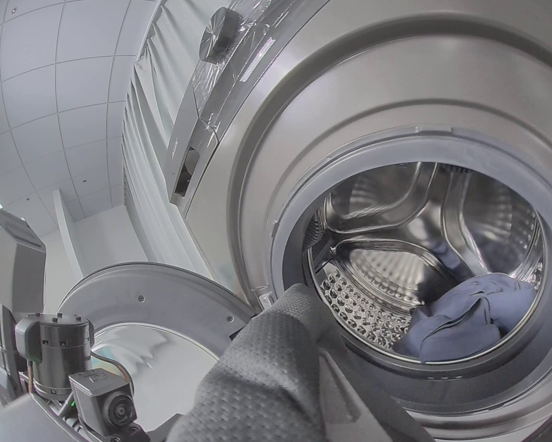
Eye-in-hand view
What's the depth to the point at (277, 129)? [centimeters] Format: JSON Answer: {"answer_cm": 17.3}
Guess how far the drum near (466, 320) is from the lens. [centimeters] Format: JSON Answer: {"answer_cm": 19.8}
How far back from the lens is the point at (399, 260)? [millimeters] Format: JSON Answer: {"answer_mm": 404}
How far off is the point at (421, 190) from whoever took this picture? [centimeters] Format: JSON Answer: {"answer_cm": 31.7}
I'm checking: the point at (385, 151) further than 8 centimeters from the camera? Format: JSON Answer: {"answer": true}
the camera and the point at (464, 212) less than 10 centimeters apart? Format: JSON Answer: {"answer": false}
